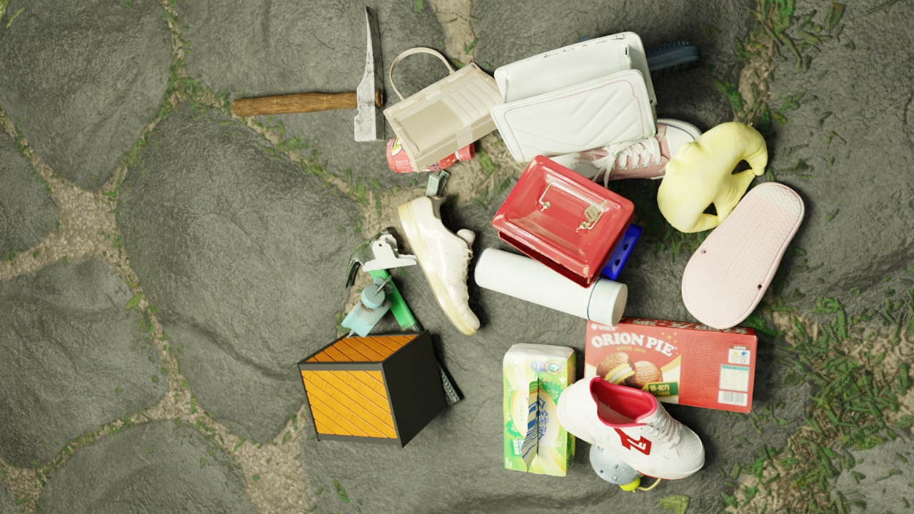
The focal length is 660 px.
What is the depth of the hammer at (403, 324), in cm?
113.2
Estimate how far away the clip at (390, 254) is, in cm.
110.2
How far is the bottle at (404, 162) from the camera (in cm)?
106.0
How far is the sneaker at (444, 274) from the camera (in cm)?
106.7
